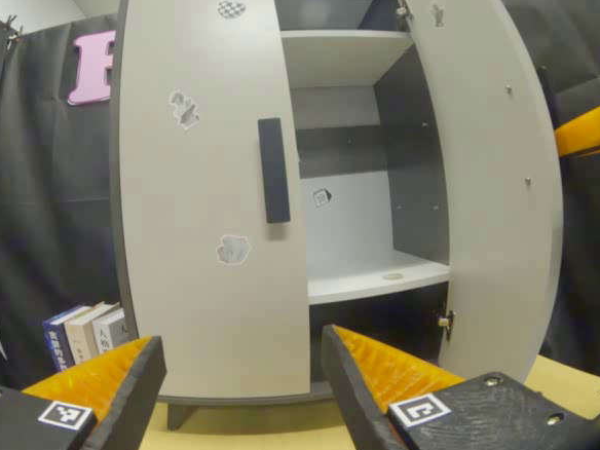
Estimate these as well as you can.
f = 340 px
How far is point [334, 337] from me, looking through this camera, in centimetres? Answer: Estimated at 15.3 cm.
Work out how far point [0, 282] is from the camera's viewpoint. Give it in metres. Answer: Point [0, 282] sits about 0.819 m away.
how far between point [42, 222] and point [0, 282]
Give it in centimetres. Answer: ~33.8 cm
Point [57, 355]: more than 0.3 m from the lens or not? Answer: yes
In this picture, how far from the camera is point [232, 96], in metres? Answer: Maybe 0.459 m.
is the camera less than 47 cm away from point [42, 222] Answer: no
